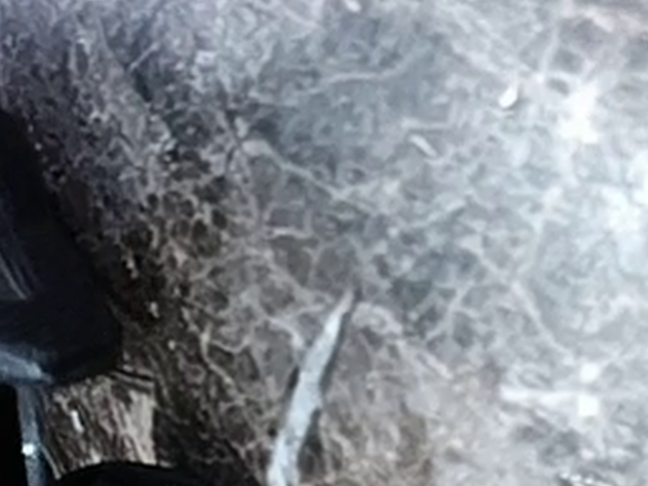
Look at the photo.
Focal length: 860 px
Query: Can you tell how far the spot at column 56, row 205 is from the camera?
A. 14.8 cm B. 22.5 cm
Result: A. 14.8 cm
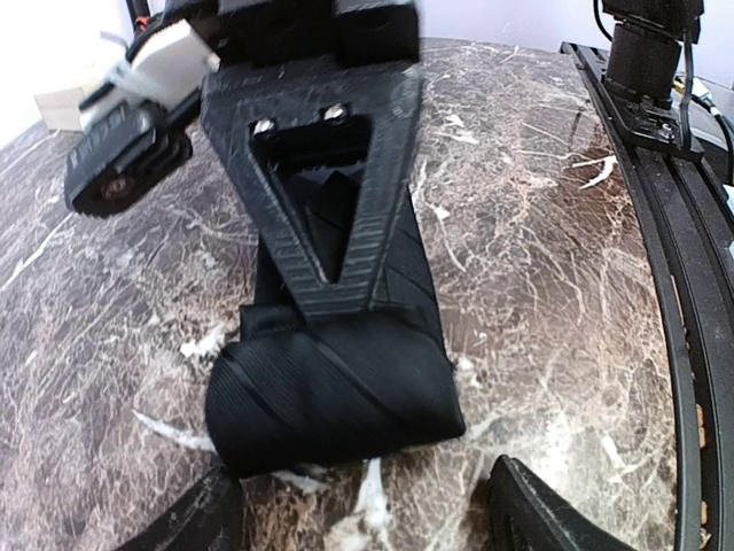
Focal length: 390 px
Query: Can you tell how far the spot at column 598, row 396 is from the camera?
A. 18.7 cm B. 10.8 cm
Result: B. 10.8 cm
